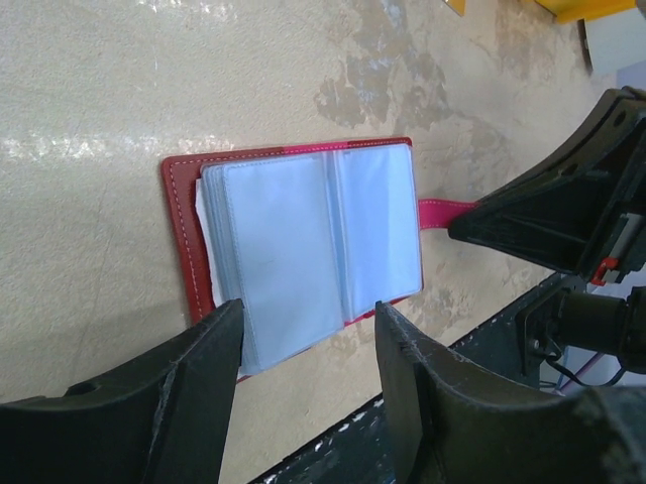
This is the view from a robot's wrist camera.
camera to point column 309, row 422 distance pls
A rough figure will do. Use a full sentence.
Point column 309, row 422 appears at a camera distance of 22 cm.
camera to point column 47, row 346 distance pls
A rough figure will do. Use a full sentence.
Point column 47, row 346 appears at a camera distance of 13 cm.
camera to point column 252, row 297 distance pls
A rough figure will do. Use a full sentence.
Point column 252, row 297 appears at a camera distance of 17 cm.
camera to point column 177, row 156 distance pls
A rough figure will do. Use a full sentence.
Point column 177, row 156 appears at a camera distance of 16 cm.
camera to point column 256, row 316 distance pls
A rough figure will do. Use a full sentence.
Point column 256, row 316 appears at a camera distance of 18 cm.
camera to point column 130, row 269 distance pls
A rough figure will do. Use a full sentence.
Point column 130, row 269 appears at a camera distance of 15 cm.
